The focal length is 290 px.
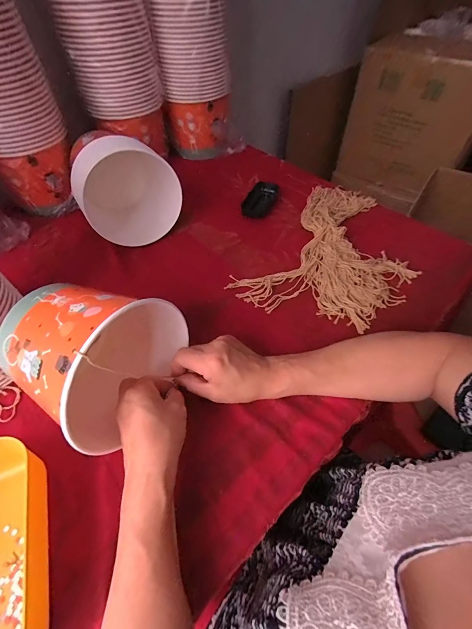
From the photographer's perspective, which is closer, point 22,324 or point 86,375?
point 22,324

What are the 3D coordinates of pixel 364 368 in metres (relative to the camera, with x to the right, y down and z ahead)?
(0.150, 0.063, 0.337)

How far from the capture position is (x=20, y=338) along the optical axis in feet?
0.907

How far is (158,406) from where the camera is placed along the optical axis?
0.287m

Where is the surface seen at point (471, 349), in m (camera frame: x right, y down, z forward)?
(0.255, 0.038, 0.314)

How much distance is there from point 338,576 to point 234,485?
0.129 meters

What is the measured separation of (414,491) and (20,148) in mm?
727

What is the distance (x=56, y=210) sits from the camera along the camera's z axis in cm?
61.7

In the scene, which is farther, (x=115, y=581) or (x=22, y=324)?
(x=22, y=324)

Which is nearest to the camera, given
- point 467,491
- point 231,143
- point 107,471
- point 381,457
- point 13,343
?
point 467,491

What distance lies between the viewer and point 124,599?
218 mm

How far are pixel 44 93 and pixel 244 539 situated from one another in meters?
0.708

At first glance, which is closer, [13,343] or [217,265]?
[13,343]

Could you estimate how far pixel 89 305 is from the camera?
0.275 m

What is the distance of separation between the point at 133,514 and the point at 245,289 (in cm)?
33.2

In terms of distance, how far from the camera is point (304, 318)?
0.439 meters

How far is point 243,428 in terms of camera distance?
343mm

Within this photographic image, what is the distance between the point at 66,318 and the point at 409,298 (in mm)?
472

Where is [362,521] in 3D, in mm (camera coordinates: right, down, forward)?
(101, 165, 231)

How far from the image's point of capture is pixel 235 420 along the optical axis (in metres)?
0.348

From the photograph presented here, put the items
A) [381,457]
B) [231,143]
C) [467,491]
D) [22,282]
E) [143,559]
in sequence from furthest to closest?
[231,143]
[381,457]
[22,282]
[143,559]
[467,491]

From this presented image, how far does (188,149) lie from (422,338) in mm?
690

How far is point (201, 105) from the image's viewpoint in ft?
2.169
